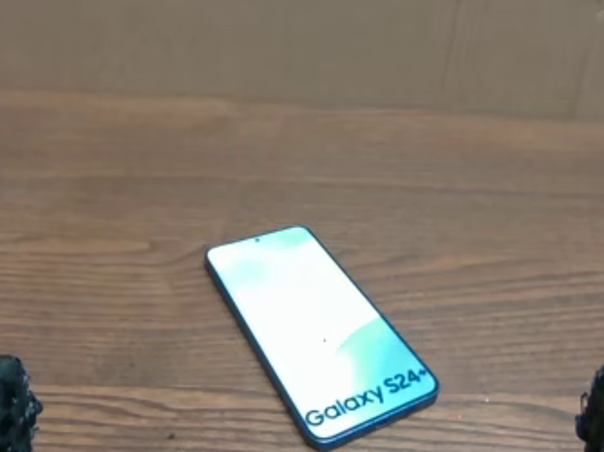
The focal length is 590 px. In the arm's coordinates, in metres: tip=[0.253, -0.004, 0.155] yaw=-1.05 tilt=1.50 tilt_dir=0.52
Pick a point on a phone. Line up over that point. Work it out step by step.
Phone: at (351, 378)
Spot straight below the gripper: below the image
Gap right in the image ≈ 0.029 m
Gap up in the image ≈ 0.140 m
Image right, in the arm's axes = (cos(yaw), sin(yaw)) = (cos(-1.05), sin(-1.05)) = (0.498, -0.867)
Image up, in the arm's axes = (-sin(yaw), cos(yaw)) = (0.867, 0.498)
Move = gap right * image right + gap up * image up = 0.029 * (0.498, -0.867) + 0.140 * (0.867, 0.498) = (0.136, 0.045) m
New position = tip + move = (0.253, -0.004) + (0.136, 0.045) = (0.389, 0.041) m
Distance to move = sqrt(0.136^2 + 0.045^2) = 0.143 m
Lined up to begin with (within 0.02 m)? 0.143 >= 0.02, so no
